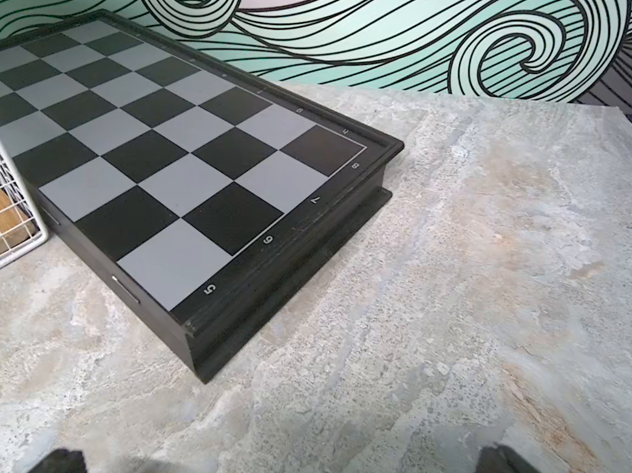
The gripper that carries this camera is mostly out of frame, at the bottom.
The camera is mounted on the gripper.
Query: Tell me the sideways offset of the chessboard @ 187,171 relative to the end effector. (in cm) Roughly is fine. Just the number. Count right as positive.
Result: -5
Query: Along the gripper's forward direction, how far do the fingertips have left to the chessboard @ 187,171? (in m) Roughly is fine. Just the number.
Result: 0.19
